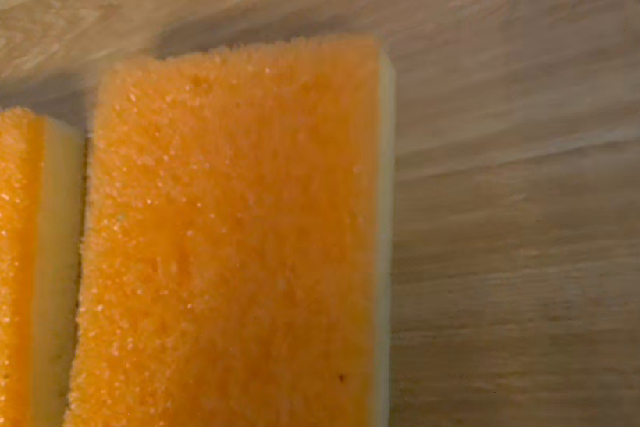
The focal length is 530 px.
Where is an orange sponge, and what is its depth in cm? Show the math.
Position in the image: (228, 381)
Edge pixels: (77, 350), (385, 359)
Apparent span = sqrt((385 - 77)**2 + (359 - 350)**2) = 308 px
Actual span ~ 7.1 cm
Distance from the camera = focal length * actual span / apparent span = 530 * 7.1 / 308 = 12.2 cm
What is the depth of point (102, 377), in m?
0.120
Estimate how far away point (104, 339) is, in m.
0.121
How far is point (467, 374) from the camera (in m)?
0.119
